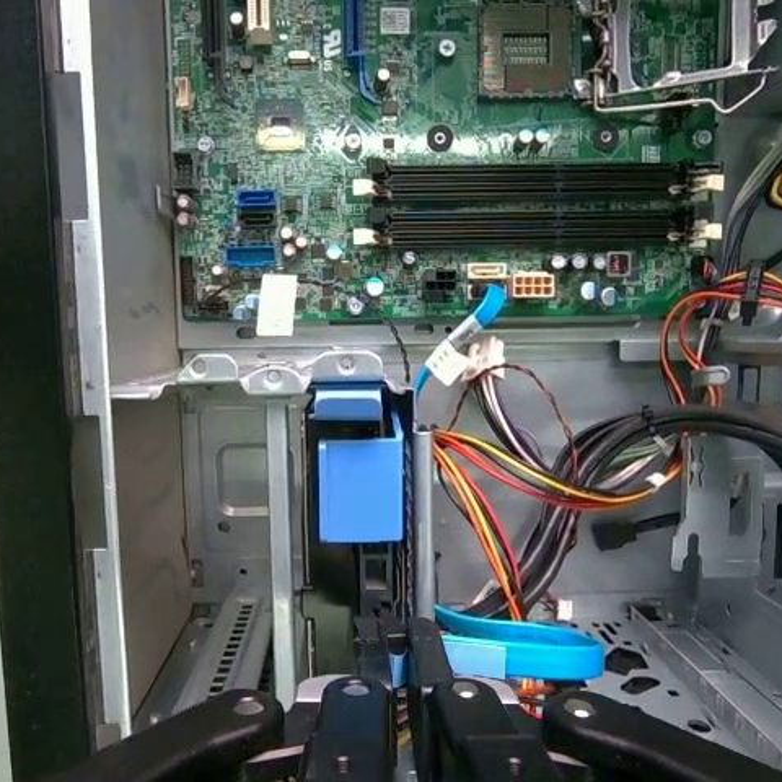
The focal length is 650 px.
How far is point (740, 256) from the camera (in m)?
0.307
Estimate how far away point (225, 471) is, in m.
0.319
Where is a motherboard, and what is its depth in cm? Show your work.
Pixel: (406, 155)
Opposite edges: (173, 160), (711, 160)
Size in the image = 711 - 173 = 538 px
Physical size ≈ 24.4 cm
Distance from the camera = focal length · physical size / size in the image = 650 · 24.4 / 538 = 29.5 cm
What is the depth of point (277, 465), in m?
0.165
